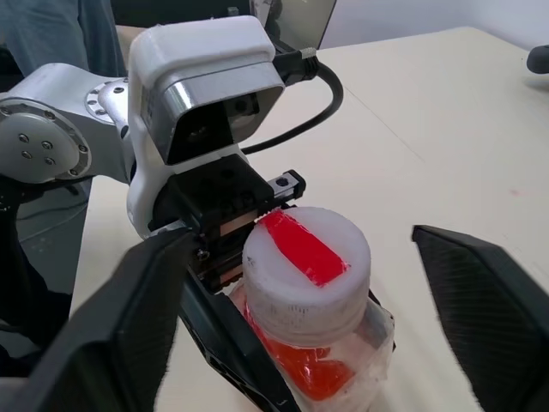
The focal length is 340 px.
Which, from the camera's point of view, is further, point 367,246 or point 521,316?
point 367,246

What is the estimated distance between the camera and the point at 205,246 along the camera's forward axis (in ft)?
0.440

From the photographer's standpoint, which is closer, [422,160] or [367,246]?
[367,246]

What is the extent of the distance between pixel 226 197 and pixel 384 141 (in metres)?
0.352

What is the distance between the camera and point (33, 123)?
0.585 ft

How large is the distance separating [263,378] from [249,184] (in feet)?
0.232

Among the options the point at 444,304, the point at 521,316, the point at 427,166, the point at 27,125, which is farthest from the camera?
the point at 427,166

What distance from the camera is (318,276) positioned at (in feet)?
0.335

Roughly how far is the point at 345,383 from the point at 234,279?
0.064 meters

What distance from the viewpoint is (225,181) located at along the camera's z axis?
0.137m

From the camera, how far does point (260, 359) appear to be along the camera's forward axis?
10.9 cm

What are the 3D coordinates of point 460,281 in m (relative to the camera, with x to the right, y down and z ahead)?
(0.045, 0.018, 0.079)

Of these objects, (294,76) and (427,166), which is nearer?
(294,76)

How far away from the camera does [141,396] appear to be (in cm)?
6.4

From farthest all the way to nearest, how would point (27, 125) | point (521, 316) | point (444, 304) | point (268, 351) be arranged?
1. point (27, 125)
2. point (268, 351)
3. point (444, 304)
4. point (521, 316)

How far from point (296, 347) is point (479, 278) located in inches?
2.51

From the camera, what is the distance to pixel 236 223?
133mm

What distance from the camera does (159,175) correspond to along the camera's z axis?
13.7 cm

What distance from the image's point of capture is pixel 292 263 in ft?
0.354

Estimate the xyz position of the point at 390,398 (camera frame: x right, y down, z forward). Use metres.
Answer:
(0.078, 0.124, 0.214)

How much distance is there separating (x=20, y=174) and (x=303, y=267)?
0.654 feet

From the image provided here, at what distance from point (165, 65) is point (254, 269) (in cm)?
6.6

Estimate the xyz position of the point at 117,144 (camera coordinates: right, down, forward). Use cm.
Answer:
(-8.2, -3.3, 18.1)
